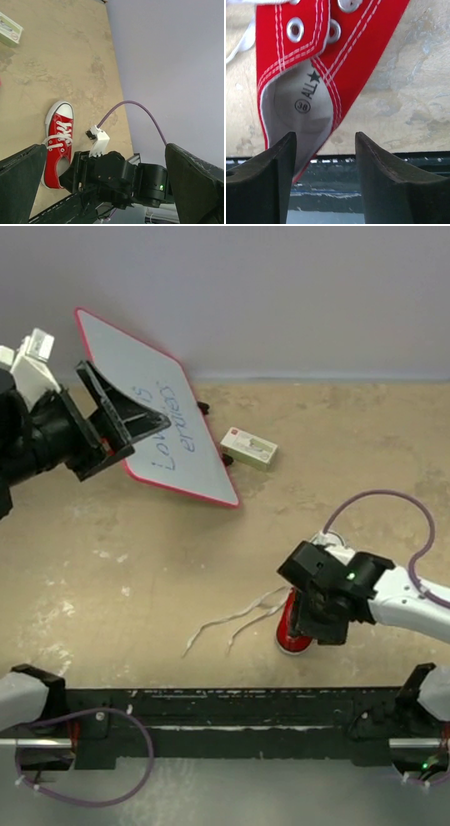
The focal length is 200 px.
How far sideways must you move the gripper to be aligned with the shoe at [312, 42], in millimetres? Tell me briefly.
5 mm to the left, approximately.
